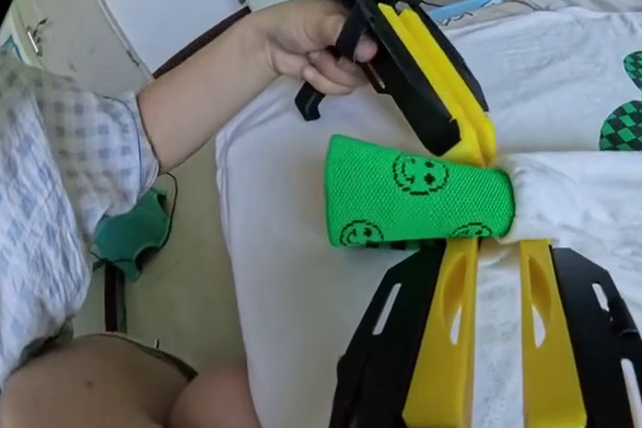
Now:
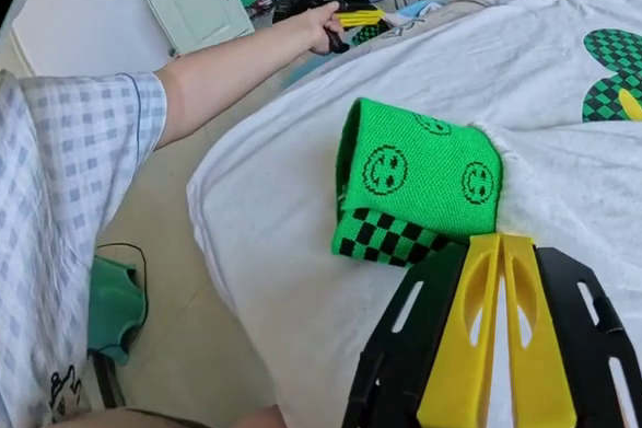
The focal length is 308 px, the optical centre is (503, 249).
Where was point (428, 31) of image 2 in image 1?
[471, 25]
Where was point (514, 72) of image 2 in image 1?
[542, 79]
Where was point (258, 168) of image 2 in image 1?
[282, 129]
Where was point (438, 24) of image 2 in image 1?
[482, 20]
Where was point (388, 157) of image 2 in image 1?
moved
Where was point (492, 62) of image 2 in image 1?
[523, 66]
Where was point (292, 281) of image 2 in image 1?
[283, 239]
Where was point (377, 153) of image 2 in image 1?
moved
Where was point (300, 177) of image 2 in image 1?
[315, 145]
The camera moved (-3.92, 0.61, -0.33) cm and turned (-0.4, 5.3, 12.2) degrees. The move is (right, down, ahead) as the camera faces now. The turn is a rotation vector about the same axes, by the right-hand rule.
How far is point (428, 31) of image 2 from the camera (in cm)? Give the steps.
Match in image 1: (471, 25)
Lens distortion: too large to triangulate
Estimated depth ≈ 35.9 cm
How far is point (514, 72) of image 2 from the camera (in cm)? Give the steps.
Match in image 1: (542, 79)
Lens distortion: too large to triangulate
Estimated depth ≈ 31.8 cm
